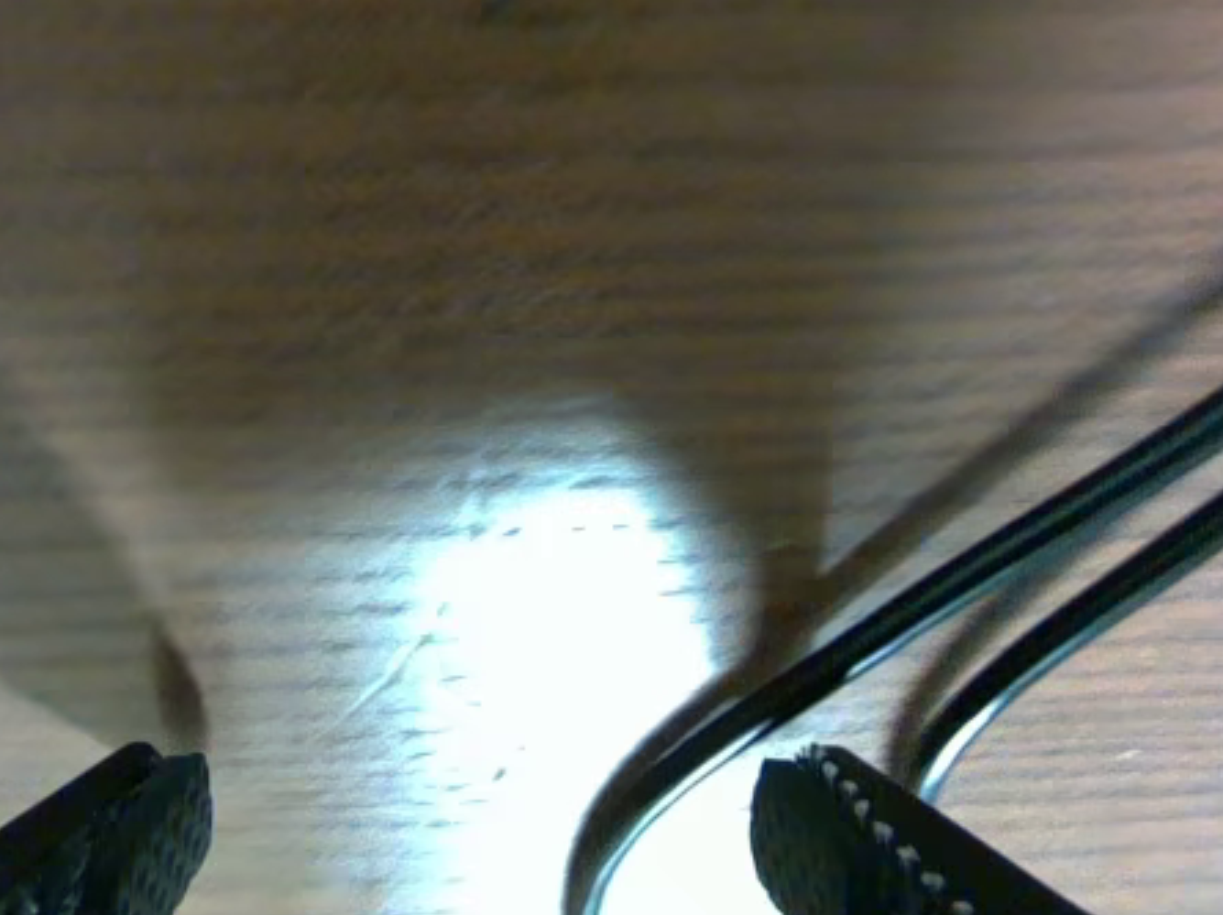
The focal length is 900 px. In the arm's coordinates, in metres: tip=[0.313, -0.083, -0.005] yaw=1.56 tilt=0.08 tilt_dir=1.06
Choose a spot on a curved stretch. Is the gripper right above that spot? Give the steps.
Curved stretch: pixel (1199, 435)
Where the gripper would land: (474, 754)
Gap right in the image ≈ 0.069 m
Gap up in the image ≈ 0.040 m
Image right, in the arm's axes = (cos(yaw), sin(yaw)) = (cos(1.56), sin(1.56)) = (0.011, 1.000)
Image up, in the arm's axes = (-sin(yaw), cos(yaw)) = (-1.000, 0.011)
Move = gap right × image right + gap up × image up = 0.069 × (0.011, 1.000) + 0.040 × (-1.000, 0.011) = (-0.039, 0.069) m
New position = tip + move = (0.313, -0.083) + (-0.039, 0.069) = (0.274, -0.014) m
Length of the move = √((-0.039)² + 0.069²) = 0.079 m
Lined up (within 0.02 m)? 0.079 ≥ 0.02, so no
